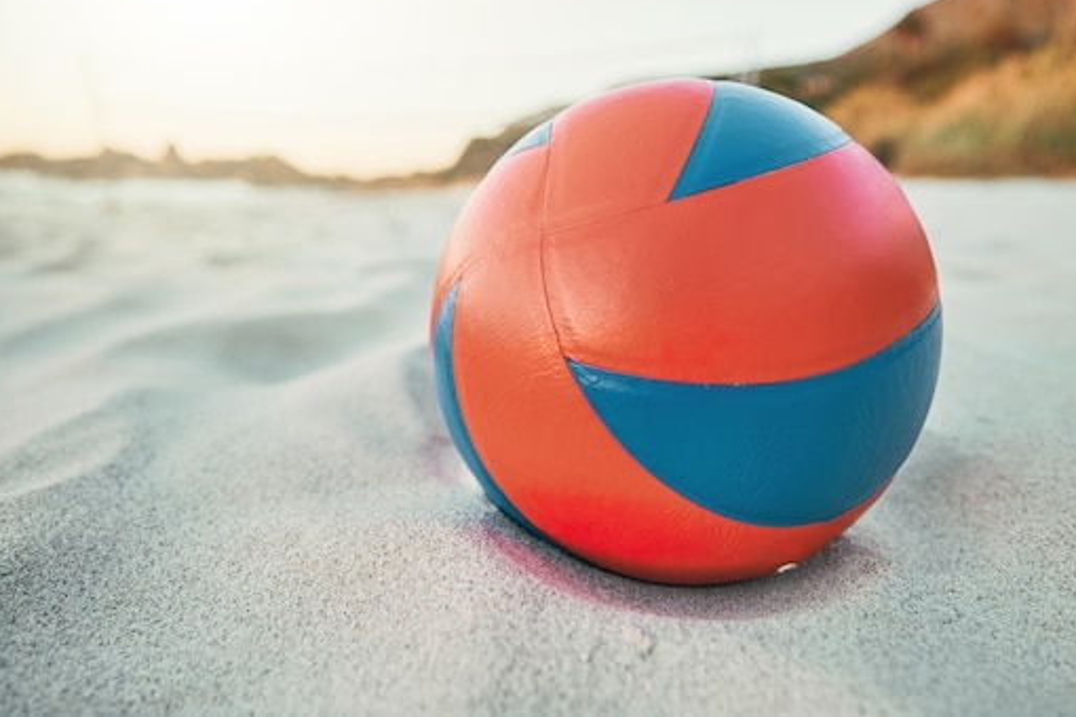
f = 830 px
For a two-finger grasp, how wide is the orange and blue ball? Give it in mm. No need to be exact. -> 207mm
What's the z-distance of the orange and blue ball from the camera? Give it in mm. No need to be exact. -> 325mm
